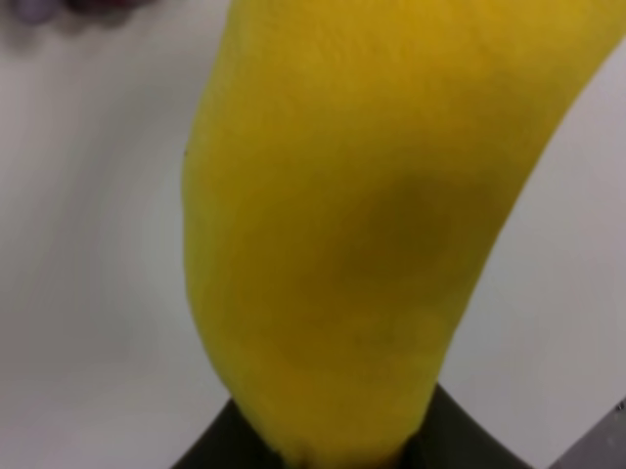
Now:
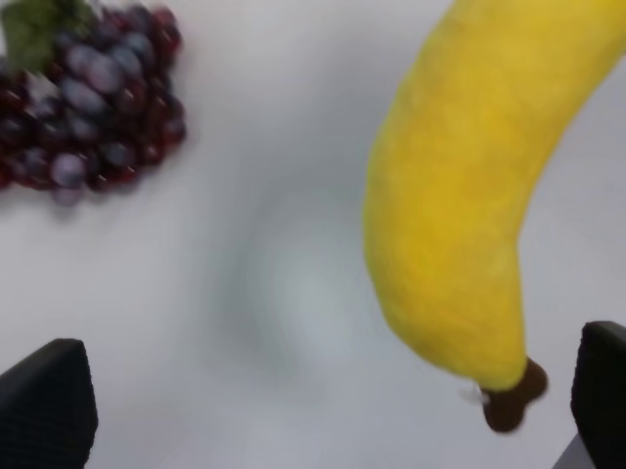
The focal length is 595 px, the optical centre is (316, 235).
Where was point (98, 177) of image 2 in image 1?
out of view
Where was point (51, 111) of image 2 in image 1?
out of view
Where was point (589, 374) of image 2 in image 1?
on the gripper
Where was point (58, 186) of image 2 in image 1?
out of view
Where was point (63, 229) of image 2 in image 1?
[24, 65]
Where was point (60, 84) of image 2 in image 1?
out of view
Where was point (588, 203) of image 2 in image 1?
out of view
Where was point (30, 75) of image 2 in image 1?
out of view
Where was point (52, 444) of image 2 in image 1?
on the gripper
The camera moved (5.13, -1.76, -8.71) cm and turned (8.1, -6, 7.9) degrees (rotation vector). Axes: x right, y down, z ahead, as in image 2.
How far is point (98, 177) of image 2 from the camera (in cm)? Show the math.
Match in image 1: out of view, so can't triangulate
Depth ≈ 35.8 cm
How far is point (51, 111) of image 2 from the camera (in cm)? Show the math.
Match in image 1: out of view, so can't triangulate
Depth ≈ 33.7 cm
